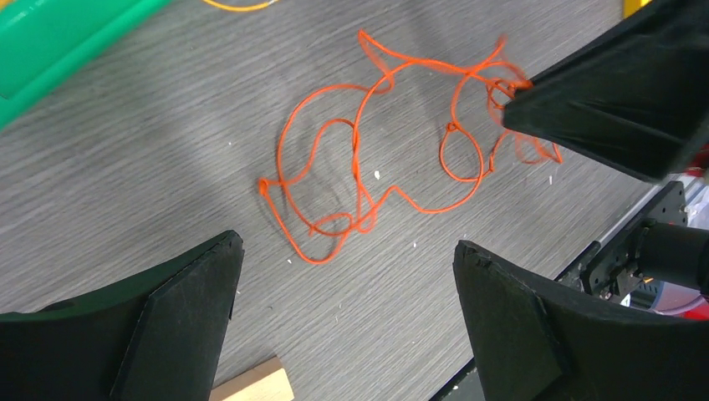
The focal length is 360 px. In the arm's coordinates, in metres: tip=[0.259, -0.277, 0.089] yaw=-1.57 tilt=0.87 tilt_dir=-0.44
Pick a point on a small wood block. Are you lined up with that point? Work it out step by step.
Small wood block: at (262, 384)
Where the gripper would land if it went straight down: (288, 219)
Gap right in the picture ≈ -0.021 m
Gap up in the picture ≈ -0.096 m
Picture right, in the arm's axes = (cos(yaw), sin(yaw)) = (cos(-1.57), sin(-1.57)) = (0.001, -1.000)
Picture up, in the arm's axes = (-sin(yaw), cos(yaw)) = (1.000, 0.001)
Move = gap right × picture right + gap up × picture up = -0.021 × (0.001, -1.000) + (-0.096) × (1.000, 0.001) = (-0.096, 0.021) m
Target = tip + move = (0.259, -0.277) + (-0.096, 0.021) = (0.163, -0.256) m
Distance to move = √((-0.096)² + 0.021²) = 0.098 m
Lined up (within 0.02 m)? 0.098 ≥ 0.02, so no
